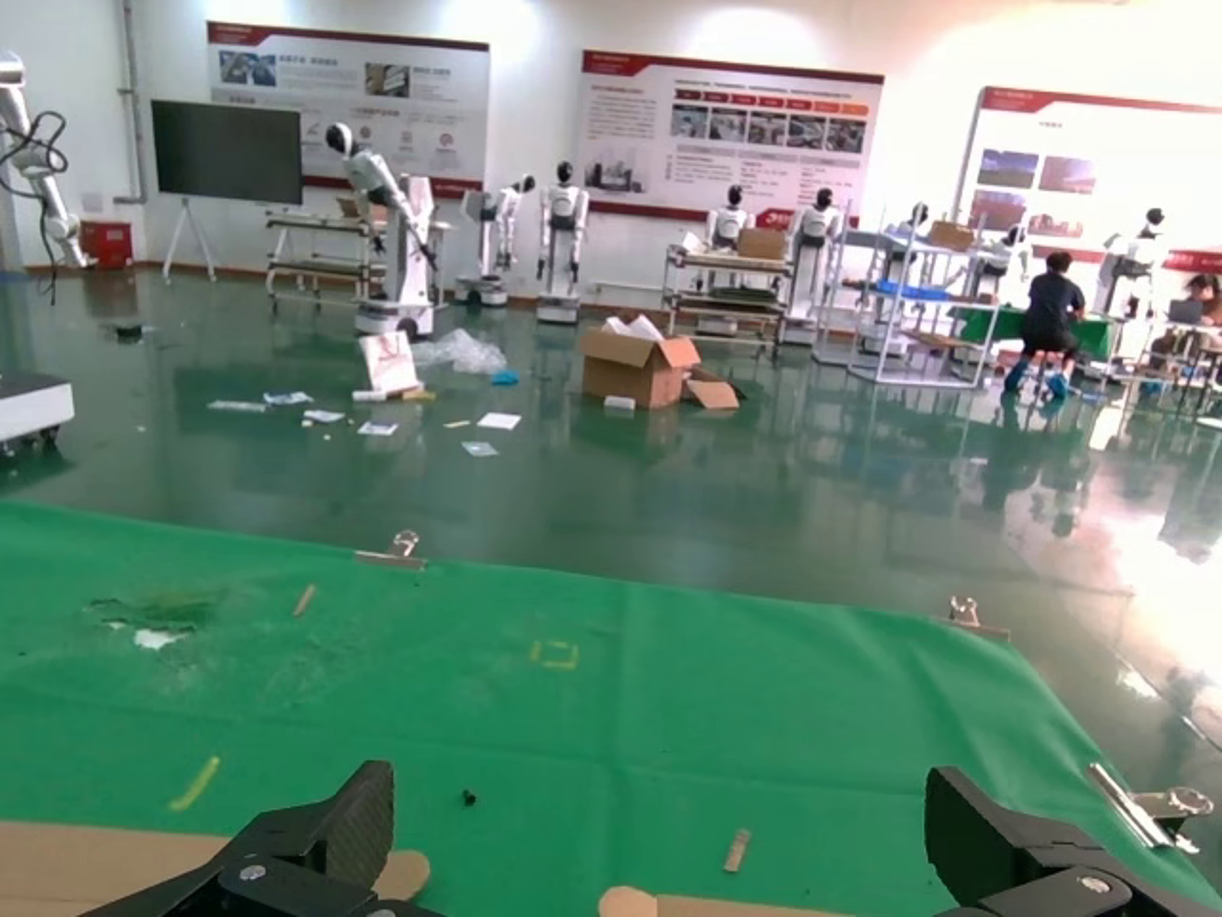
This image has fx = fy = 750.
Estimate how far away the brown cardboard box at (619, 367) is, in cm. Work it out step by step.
Physical span ≈ 57.7 cm
Edges: (584, 364), (683, 375)
Apparent span = √((683 − 584)² + (375 − 364)²) = 100 px
Depth = focal length × physical span / apparent span = 750 × 57.7 / 100 = 432.8 cm
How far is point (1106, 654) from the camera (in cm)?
256.2
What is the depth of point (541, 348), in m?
5.88
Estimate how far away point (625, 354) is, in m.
4.19
